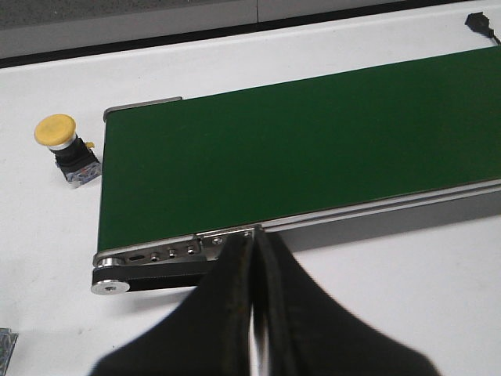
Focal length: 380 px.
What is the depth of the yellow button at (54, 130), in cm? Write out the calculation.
Actual size ≈ 3.7 cm
Edges: (34, 130), (74, 130)
Apparent size = 74 − 34 = 40 px
Distance = focal length × actual size ÷ apparent size = 380 × 3.7 ÷ 40 = 35.1 cm
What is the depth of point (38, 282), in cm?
36.0
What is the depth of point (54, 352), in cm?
32.5
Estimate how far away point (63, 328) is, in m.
0.335
